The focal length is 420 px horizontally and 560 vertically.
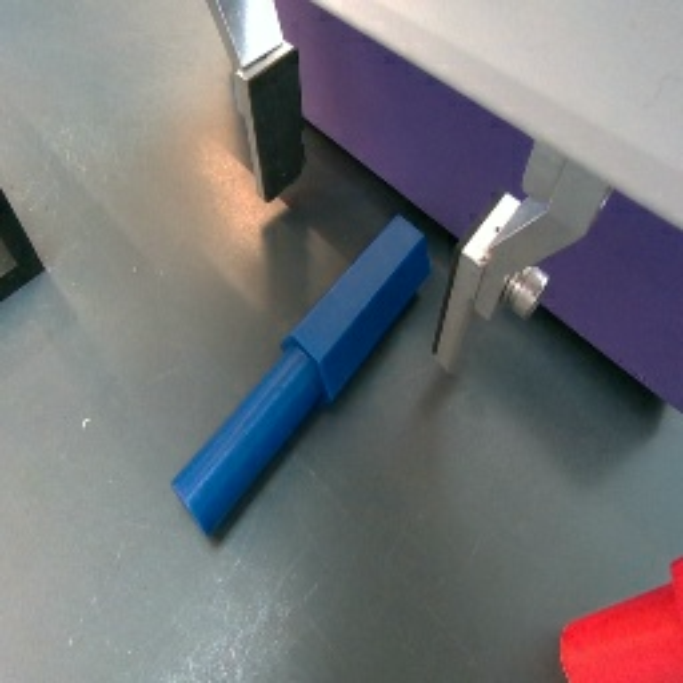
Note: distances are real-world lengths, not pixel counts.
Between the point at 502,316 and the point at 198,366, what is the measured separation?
112 millimetres

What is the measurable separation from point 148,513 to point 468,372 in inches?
4.24

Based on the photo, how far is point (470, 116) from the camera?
5.51 inches

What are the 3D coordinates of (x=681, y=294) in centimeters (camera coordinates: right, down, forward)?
(10.1, -1.0, 12.0)

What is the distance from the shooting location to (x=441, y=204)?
16.5 cm

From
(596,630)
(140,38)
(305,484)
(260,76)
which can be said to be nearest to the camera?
(596,630)

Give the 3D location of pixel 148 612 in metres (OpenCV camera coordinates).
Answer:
(-0.048, 0.053, 0.107)

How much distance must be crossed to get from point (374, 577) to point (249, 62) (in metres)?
0.134

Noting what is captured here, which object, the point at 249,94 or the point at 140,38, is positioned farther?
the point at 140,38

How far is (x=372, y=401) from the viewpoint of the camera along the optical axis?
0.453 ft

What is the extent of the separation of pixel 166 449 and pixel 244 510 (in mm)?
28

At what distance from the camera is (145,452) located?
0.126 meters

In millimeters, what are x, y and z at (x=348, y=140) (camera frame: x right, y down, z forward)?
(6, -67, 184)

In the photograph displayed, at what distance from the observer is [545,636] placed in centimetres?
11.1

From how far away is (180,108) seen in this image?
0.663 ft

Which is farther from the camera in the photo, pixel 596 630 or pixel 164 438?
pixel 164 438

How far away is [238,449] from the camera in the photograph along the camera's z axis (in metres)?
0.111

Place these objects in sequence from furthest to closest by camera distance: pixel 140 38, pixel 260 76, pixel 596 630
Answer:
pixel 140 38 > pixel 260 76 > pixel 596 630

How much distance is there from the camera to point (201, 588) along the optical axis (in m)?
0.110

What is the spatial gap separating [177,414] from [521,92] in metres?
0.114

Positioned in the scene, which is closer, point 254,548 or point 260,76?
point 254,548

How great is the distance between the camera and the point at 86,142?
0.612 ft

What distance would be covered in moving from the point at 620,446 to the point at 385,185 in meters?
0.117
